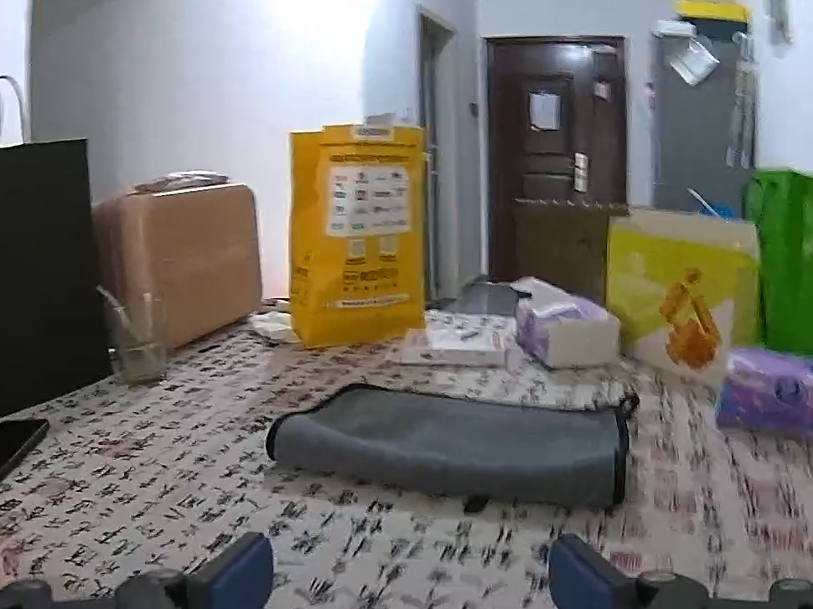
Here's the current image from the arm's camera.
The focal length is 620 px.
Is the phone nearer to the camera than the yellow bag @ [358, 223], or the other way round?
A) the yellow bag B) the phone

B)

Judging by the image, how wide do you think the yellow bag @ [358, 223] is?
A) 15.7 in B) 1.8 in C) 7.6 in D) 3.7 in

C)

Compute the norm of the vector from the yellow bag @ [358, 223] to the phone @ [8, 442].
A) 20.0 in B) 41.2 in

A)

